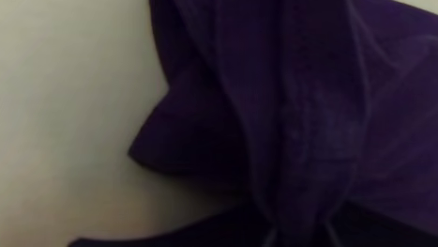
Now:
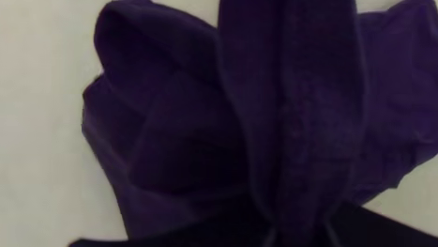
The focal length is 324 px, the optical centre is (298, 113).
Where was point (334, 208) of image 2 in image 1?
on the gripper
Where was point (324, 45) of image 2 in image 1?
moved
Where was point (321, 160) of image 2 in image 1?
on the gripper
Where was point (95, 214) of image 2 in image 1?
out of view
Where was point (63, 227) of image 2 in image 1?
out of view
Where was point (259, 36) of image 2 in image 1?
moved
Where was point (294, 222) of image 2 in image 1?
on the gripper
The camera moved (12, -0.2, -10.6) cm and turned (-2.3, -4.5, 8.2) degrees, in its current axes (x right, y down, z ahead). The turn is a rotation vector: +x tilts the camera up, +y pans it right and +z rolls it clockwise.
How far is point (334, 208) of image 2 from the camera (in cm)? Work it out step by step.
Match in image 1: it moves with the camera, so can't triangulate
Depth by eye ≈ 7.8 cm
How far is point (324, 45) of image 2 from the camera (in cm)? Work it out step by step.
Match in image 1: it moved, so can't triangulate
Depth by eye ≈ 8.2 cm
